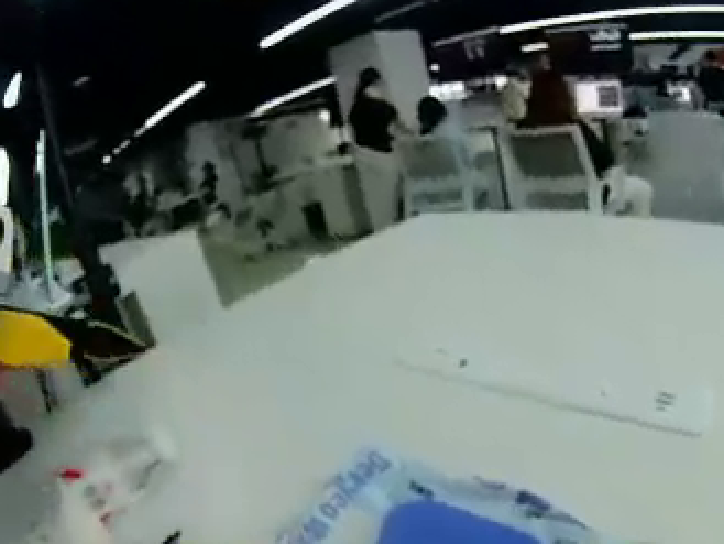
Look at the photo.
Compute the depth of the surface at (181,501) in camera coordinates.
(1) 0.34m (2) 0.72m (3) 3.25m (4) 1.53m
1
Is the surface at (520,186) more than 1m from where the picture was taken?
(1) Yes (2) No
1
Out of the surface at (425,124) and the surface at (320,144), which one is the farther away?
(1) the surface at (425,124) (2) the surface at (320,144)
2
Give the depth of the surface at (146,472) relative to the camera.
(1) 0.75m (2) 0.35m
2
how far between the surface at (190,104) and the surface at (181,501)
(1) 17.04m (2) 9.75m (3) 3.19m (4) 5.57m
4
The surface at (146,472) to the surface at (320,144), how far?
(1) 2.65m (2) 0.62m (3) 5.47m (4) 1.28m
3
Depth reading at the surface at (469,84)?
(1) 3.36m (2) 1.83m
1
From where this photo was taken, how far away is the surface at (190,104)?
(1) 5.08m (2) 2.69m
1
